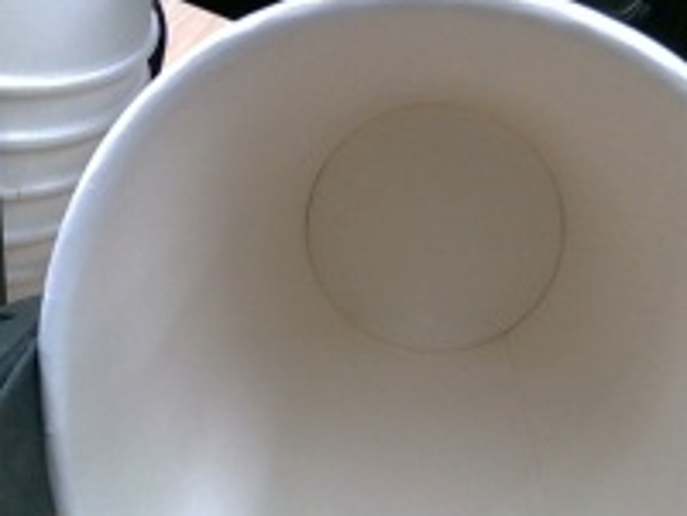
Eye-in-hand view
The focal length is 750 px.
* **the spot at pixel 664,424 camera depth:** 3.5in.
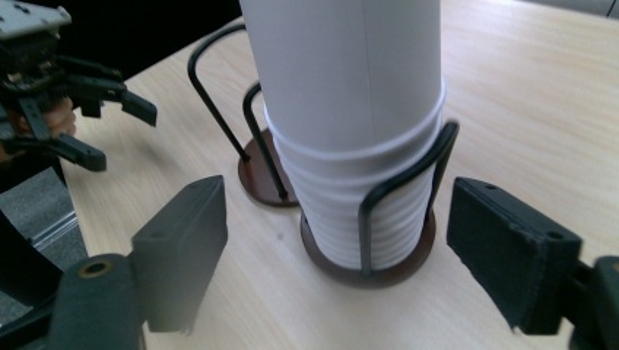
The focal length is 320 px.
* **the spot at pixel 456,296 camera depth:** 8.6in.
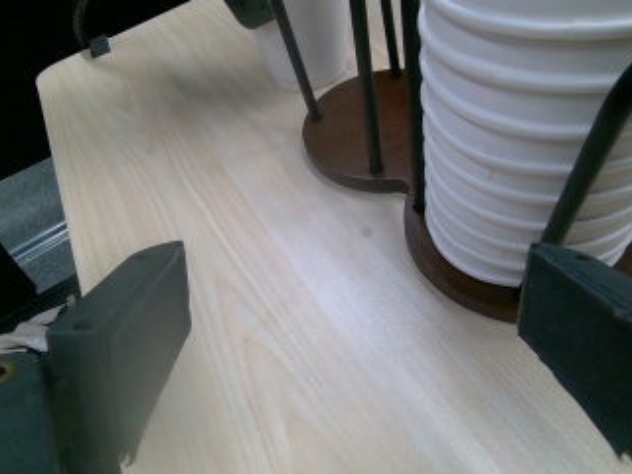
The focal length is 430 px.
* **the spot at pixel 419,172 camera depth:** 7.7in.
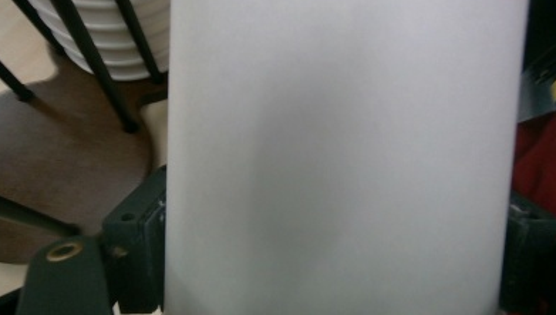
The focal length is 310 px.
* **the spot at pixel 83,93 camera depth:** 7.5in.
